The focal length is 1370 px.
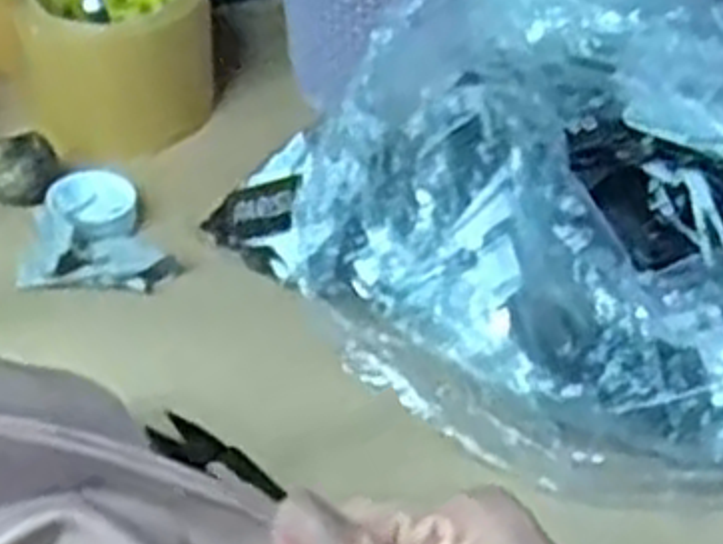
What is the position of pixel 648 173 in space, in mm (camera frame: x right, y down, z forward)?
(133, -46, 638)

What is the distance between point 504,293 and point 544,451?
0.071m

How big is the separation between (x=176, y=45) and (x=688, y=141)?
0.879 ft

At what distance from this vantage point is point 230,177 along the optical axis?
70.3 cm

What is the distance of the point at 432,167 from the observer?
0.576 metres

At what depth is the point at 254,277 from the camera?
64.5 centimetres

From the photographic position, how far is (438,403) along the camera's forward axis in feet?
1.809

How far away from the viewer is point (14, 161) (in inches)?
26.22

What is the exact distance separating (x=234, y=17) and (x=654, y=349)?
1.409 ft

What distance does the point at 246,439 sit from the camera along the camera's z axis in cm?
60.8

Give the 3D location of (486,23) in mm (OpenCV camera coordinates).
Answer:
(54, -107, 593)

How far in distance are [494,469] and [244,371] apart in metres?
0.140

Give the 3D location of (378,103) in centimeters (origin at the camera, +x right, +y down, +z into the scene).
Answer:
(0.7, -7.2, 58.5)

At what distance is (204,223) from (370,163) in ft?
0.386

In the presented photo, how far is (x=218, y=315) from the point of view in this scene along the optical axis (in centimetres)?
64.6

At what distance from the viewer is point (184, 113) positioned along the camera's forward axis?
2.401 feet

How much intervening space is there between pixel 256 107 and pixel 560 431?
29.7 centimetres

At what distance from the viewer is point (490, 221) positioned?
57.6 cm
